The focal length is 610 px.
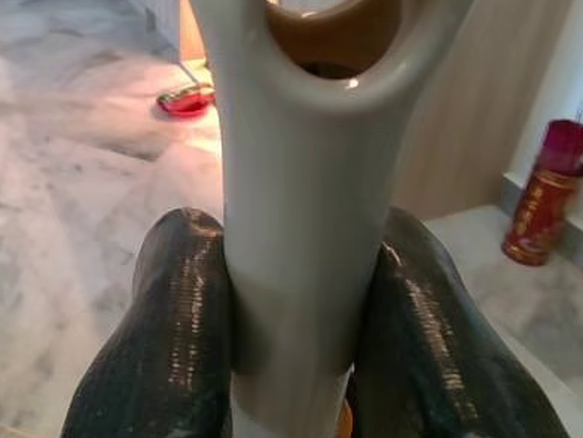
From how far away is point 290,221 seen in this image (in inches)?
2.71

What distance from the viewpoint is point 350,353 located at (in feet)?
0.29

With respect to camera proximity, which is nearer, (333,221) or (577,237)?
(333,221)

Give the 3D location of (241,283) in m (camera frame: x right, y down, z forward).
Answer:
(-0.006, 0.008, 0.078)

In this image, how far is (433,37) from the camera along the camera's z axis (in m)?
0.06

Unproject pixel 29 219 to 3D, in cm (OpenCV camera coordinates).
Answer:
(-55.1, 0.2, 124.2)

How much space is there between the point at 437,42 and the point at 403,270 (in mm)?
31

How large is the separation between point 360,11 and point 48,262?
3.884 ft

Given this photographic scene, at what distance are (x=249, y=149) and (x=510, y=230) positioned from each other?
1.33m

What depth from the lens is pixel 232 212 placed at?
0.07 meters

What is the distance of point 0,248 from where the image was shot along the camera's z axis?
115.9cm

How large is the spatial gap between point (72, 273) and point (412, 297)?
1.14 m

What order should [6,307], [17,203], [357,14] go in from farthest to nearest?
[17,203], [6,307], [357,14]

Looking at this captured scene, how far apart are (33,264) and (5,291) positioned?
0.08 metres

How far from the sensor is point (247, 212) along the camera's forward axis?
71mm

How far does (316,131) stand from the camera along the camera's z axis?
6.2cm

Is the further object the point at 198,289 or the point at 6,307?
the point at 6,307

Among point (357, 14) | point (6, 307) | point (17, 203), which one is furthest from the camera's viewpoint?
point (17, 203)

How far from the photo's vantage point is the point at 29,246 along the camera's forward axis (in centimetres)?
117.3

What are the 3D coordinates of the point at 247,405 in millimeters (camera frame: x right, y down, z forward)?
(-7, 28, 92)

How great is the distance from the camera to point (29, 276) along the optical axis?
110.7 cm

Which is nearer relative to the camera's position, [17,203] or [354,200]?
[354,200]
